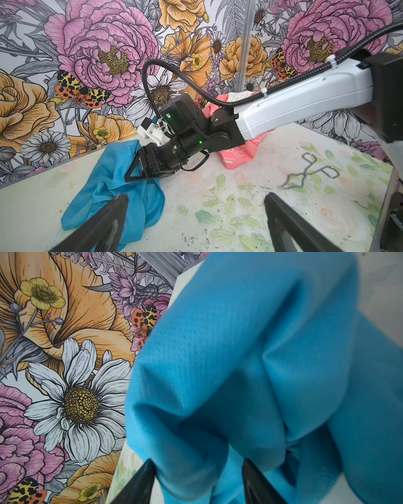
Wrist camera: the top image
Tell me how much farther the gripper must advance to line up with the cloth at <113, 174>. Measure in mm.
The cloth at <113, 174>: 184 mm.

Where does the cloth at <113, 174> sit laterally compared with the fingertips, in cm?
19.0 cm left, approximately.

